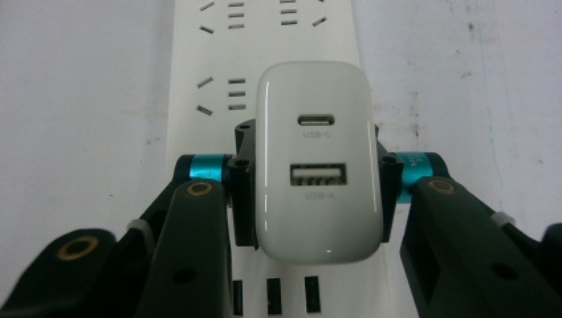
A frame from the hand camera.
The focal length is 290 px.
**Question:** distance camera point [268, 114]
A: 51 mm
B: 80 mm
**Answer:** B

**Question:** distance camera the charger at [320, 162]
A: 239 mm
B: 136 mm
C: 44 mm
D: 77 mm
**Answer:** D

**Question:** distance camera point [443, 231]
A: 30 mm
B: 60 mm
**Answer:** B

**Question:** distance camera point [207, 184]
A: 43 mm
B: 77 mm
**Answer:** B

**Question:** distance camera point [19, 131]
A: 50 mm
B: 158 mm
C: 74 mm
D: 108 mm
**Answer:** B

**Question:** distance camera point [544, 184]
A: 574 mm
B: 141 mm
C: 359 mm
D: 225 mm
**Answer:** B

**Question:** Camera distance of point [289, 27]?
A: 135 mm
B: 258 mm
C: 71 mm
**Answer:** A

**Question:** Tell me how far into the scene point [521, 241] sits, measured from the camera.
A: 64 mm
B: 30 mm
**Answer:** A

